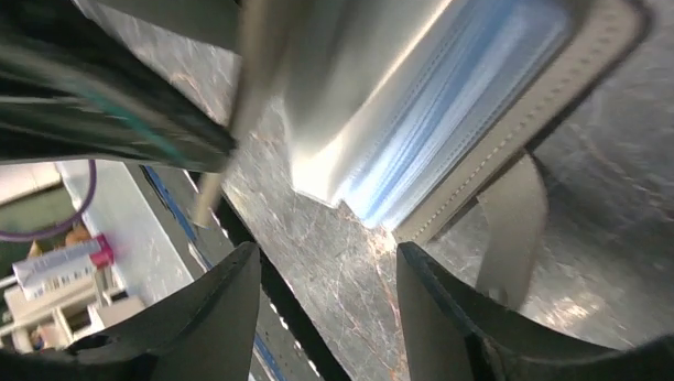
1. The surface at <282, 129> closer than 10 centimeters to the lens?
no
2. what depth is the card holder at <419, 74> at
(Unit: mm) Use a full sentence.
The distance from the camera to the card holder at <419, 74> is 129 millimeters.
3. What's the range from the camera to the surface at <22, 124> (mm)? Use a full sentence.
From the lens, the surface at <22, 124> is about 94 millimeters away.
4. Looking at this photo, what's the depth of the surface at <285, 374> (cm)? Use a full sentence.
Relative to the camera, the surface at <285, 374> sits at a depth of 33.3 centimeters.
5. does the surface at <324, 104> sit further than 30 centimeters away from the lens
no
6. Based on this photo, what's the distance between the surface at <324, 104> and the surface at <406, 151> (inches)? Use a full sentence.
As the crow flies, the surface at <324, 104> to the surface at <406, 151> is 1.2 inches.
